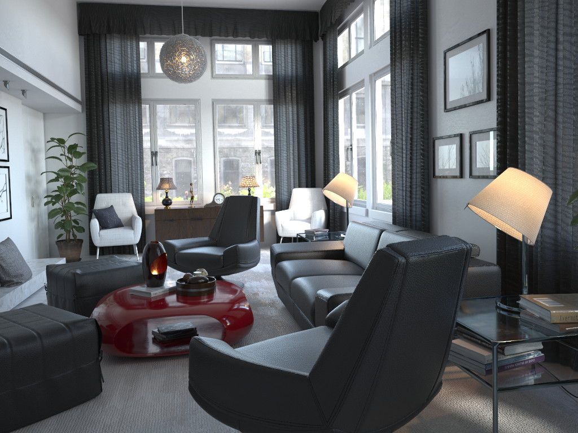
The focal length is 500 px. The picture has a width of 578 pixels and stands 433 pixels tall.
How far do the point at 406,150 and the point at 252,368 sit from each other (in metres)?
3.08

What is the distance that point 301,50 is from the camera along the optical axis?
705 cm

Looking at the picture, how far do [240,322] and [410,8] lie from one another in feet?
9.78

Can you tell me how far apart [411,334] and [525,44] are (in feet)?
6.74

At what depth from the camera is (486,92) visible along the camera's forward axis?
3283mm

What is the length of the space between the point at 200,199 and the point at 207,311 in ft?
14.1

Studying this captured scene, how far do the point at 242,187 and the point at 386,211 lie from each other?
216 centimetres

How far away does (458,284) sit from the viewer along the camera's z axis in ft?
4.91

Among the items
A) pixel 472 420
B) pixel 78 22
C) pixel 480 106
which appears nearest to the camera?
pixel 472 420

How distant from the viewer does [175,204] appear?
689 cm

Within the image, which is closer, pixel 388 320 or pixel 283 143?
pixel 388 320

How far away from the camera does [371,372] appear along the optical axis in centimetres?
138

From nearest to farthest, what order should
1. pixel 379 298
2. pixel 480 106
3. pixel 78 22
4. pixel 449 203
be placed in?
pixel 379 298 → pixel 480 106 → pixel 449 203 → pixel 78 22

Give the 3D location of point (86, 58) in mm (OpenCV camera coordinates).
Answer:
(-2635, -1788, 6495)

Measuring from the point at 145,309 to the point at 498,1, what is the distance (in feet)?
8.96

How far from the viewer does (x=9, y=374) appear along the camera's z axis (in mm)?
2002

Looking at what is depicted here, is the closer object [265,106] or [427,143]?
[427,143]

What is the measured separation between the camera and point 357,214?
6.02m

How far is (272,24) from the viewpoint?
271 inches

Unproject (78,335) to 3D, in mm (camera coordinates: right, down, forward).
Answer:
(-936, 619, 2221)

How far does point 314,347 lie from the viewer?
1860mm

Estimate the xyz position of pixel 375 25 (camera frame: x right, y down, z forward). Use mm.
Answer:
(928, -1832, 5358)

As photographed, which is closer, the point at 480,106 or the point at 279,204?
the point at 480,106
